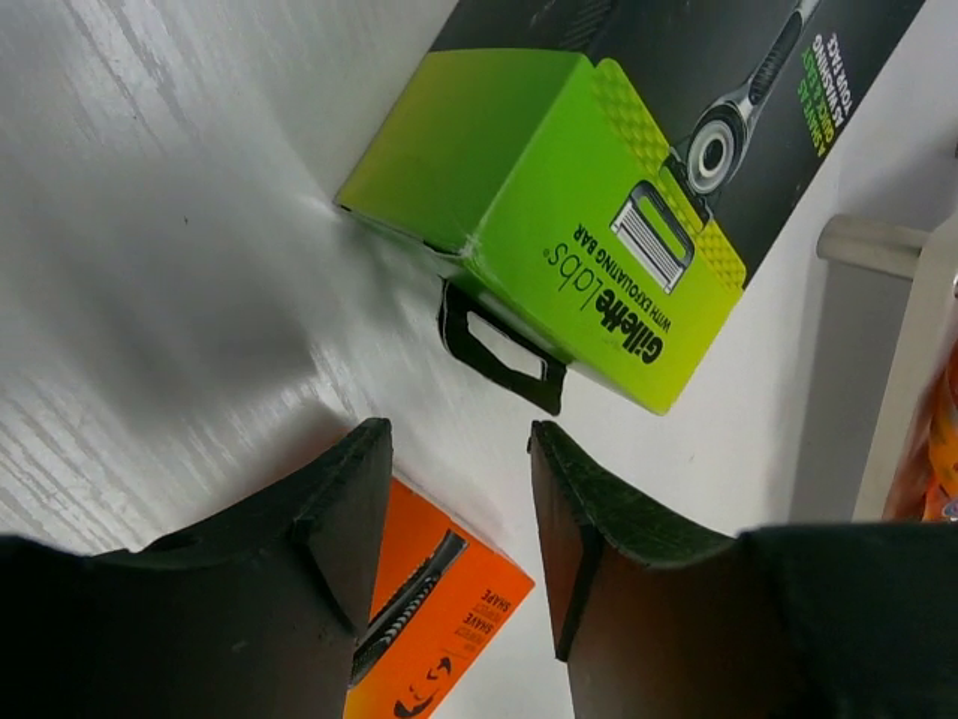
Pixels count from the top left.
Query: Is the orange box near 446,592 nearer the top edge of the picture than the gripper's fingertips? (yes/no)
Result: no
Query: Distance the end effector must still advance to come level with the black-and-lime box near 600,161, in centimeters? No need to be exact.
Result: approximately 2 cm
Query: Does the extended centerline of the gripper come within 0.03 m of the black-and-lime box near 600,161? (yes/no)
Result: no
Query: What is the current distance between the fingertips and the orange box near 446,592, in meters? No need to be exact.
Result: approximately 0.07 m
